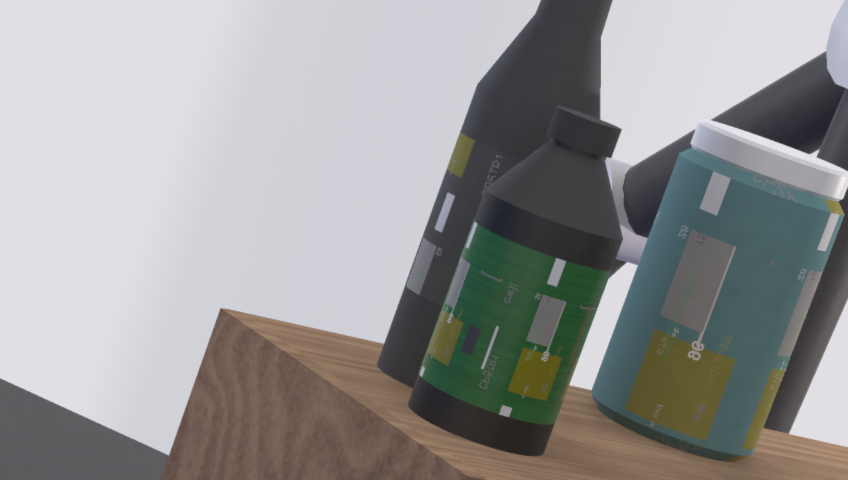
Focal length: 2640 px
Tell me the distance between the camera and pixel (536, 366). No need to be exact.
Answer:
1126 mm
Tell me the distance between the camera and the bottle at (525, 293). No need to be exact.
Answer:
1119 mm
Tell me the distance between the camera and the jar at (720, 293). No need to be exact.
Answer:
1267 mm
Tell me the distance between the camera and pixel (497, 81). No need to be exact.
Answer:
1190 mm
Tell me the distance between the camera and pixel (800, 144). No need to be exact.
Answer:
1785 mm
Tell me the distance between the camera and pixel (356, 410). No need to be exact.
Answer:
1123 mm
